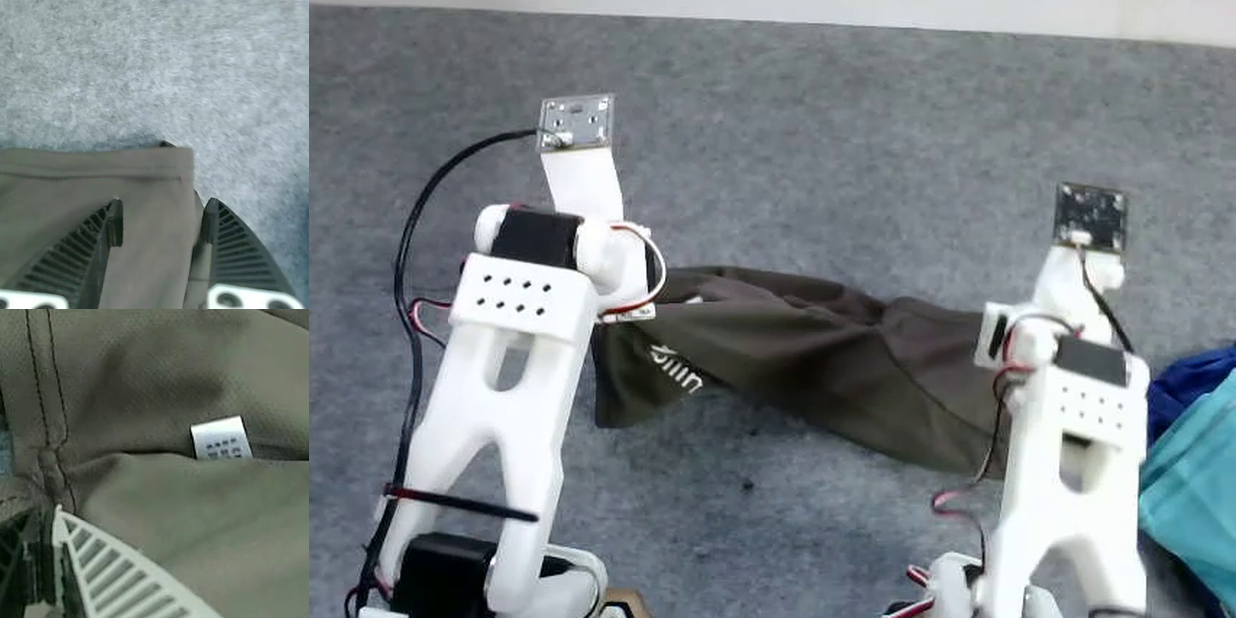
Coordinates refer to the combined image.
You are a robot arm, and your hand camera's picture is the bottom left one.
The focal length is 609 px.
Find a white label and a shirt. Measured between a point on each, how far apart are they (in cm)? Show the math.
White label: at (223, 438), depth ≈ 20.3 cm
Shirt: at (214, 380), depth ≈ 19.8 cm
Gap across the image ≈ 1.9 cm
Depth gap = 20.3 − 19.8 = 0.5 cm
Total distance = √(gap across the image² + depth gap²) = √(1.9² + 0.5²) = 2.0 cm
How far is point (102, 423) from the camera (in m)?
0.204
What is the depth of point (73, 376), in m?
0.199
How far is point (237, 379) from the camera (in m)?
0.198
